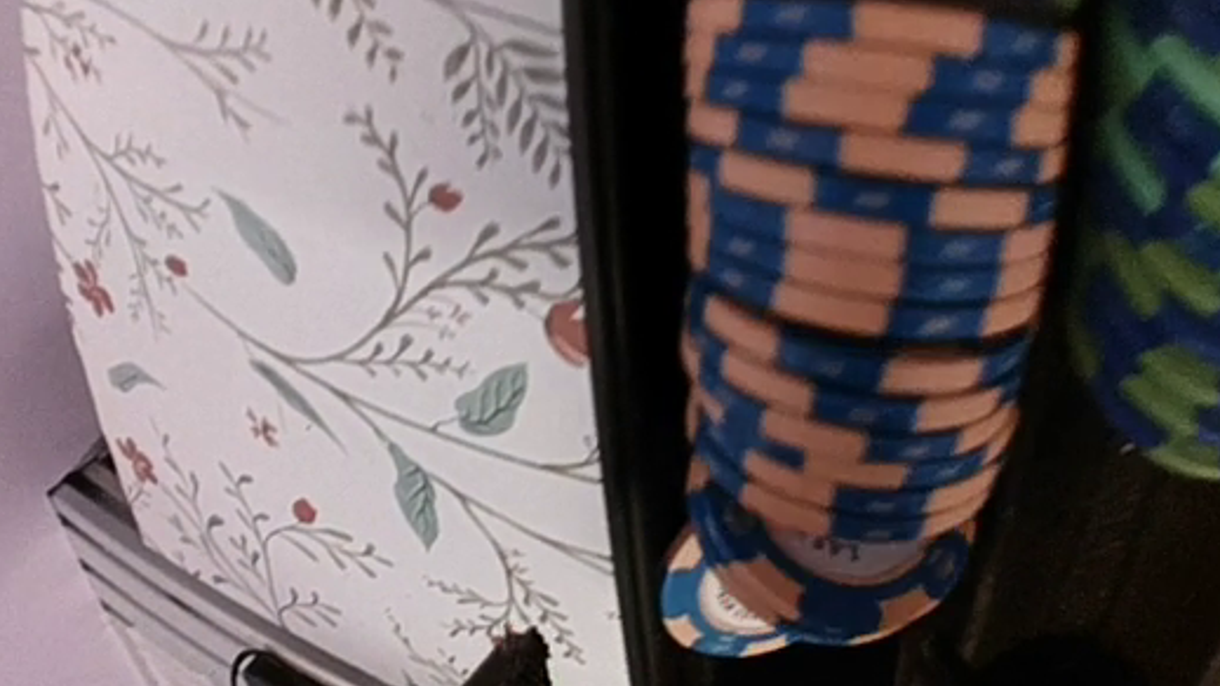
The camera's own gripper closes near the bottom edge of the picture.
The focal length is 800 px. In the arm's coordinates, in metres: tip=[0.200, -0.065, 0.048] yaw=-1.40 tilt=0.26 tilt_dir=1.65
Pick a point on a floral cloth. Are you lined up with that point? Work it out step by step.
Floral cloth: pixel (306, 186)
Spot straight below the gripper: (750, 593)
Error right in the picture ≈ -0.095 m
Error up in the picture ≈ 0.044 m
Picture right, in the arm's axes = (cos(yaw), sin(yaw)) = (cos(-1.40), sin(-1.40)) = (0.170, -0.985)
Picture up, in the arm's axes = (-sin(yaw), cos(yaw)) = (0.985, 0.170)
Move = error right × picture right + error up × picture up = -0.095 × (0.170, -0.985) + 0.044 × (0.985, 0.170) = (0.027, 0.101) m
Goal = tip + move = (0.200, -0.065) + (0.027, 0.101) = (0.227, 0.036) m
Distance to move = √(0.027² + 0.101²) = 0.105 m
Lined up (within 0.02 m)? 0.105 ≥ 0.02, so no
